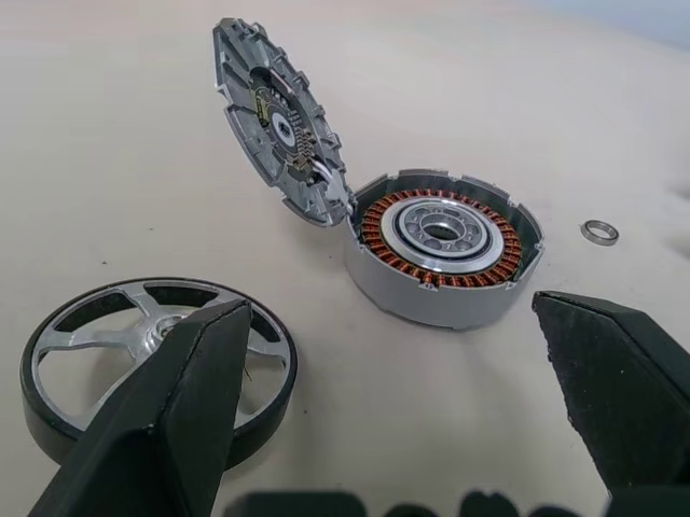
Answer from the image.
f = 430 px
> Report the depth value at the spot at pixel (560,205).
25.2 cm
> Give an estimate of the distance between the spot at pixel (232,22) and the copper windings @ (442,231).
12.2 cm
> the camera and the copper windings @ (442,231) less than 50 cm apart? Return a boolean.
true
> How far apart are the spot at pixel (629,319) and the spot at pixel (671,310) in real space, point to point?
16.5 cm
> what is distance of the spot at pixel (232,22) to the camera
15.3 cm
